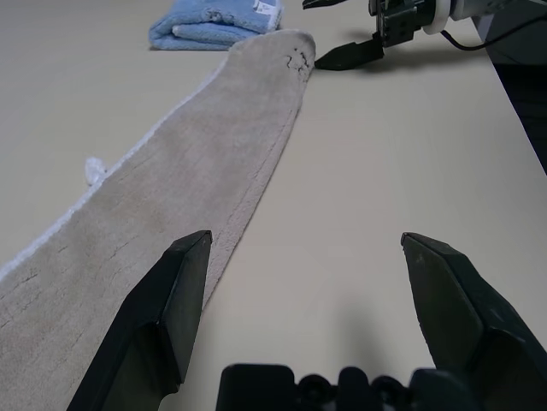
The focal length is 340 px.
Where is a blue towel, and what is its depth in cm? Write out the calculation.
Position in the image: (214, 22)
Edge pixels: (152, 25), (279, 25)
Apparent size = 279 - 152 = 127 px
Real size ~ 18.1 cm
Depth = focal length * real size / apparent size = 340 * 18.1 / 127 = 48.5 cm
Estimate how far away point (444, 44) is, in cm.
43.4
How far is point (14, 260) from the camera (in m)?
0.207
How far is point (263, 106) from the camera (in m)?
0.318
